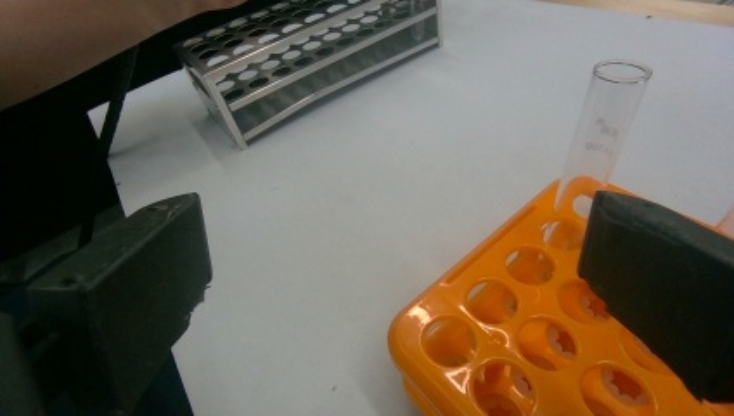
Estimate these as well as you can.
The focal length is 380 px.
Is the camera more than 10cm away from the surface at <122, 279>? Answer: no
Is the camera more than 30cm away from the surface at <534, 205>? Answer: no
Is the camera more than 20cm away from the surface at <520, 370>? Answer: no
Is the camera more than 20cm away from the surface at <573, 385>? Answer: no
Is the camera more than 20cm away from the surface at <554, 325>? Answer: no
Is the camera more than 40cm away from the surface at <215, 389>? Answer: no
